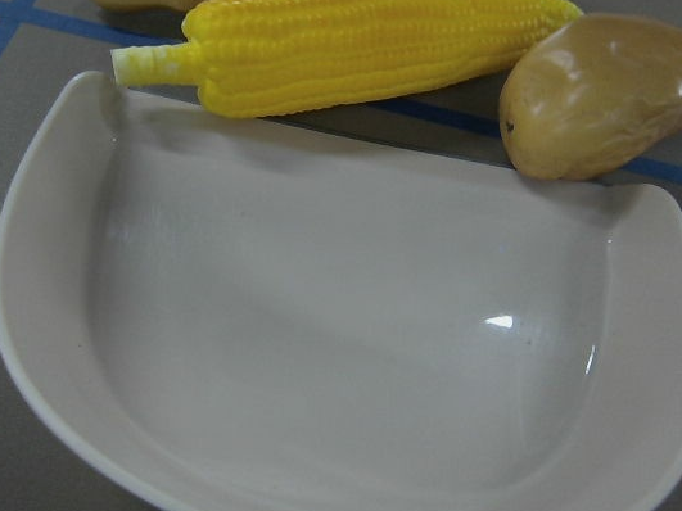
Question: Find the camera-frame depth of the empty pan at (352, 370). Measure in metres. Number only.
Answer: 0.215

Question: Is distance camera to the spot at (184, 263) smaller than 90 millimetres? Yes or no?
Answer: no

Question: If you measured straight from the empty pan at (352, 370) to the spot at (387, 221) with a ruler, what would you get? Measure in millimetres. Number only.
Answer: 64

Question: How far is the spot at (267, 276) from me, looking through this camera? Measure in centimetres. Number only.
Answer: 22.7

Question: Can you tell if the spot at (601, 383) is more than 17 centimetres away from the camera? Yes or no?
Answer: yes

